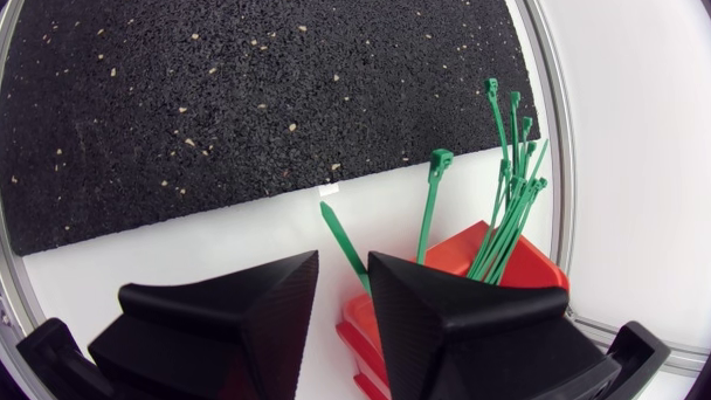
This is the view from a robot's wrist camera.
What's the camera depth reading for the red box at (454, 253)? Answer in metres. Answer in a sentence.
The depth of the red box at (454, 253) is 0.17 m.
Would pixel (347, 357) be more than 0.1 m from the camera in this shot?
Yes.
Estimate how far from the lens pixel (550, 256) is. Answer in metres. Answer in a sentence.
Seen from the camera, pixel (550, 256) lies at a depth of 0.39 m.
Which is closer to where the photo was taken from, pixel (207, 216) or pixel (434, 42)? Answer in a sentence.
Of pixel (207, 216) and pixel (434, 42), the one in front from the camera's view is pixel (207, 216).
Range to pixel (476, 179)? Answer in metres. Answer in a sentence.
From the lens, pixel (476, 179) is about 0.26 m away.
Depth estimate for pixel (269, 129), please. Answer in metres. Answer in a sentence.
As far as I can tell, pixel (269, 129) is 0.15 m from the camera.
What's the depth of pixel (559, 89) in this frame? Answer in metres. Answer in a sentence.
The camera is separated from pixel (559, 89) by 0.31 m.
